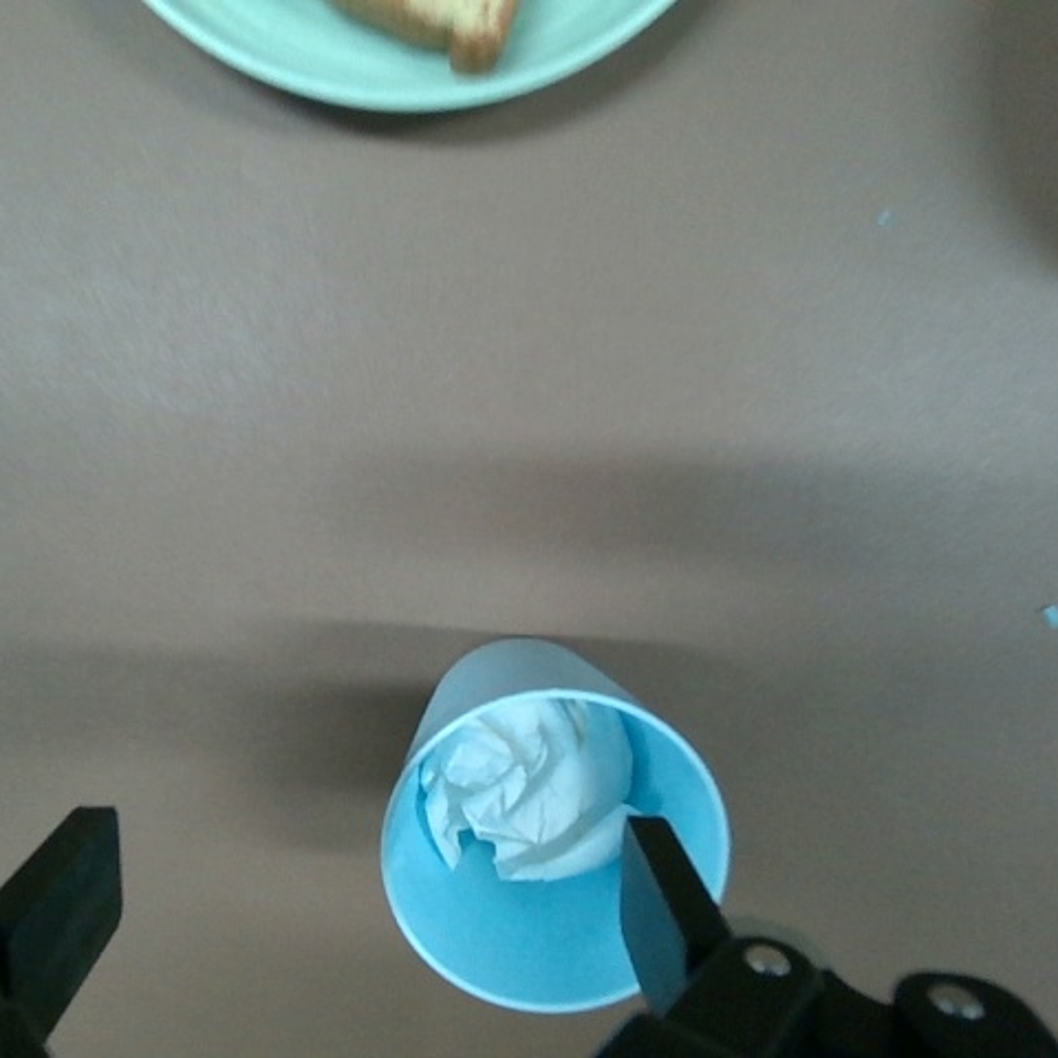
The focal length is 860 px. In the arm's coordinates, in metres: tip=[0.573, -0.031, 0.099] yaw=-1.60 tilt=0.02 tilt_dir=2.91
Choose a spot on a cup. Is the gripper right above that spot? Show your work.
Cup: at (530, 946)
Spot straight below the gripper: (394, 701)
Error right in the image ≈ 0.034 m
Error up in the image ≈ -0.041 m
Image right, in the arm's axes = (cos(yaw), sin(yaw)) = (cos(-1.60), sin(-1.60)) = (-0.029, -1.000)
Image up, in the arm's axes = (-sin(yaw), cos(yaw)) = (1.000, -0.029)
Move = error right × image right + error up × image up = 0.034 × (-0.029, -1.000) + (-0.041) × (1.000, -0.029) = (-0.042, -0.033) m
Goal = tip + move = (0.573, -0.031) + (-0.042, -0.033) = (0.531, -0.064) m
Length of the move = √((-0.042)² + (-0.033)²) = 0.053 m
Lined up (within 0.02 m)? 0.053 ≥ 0.02, so no
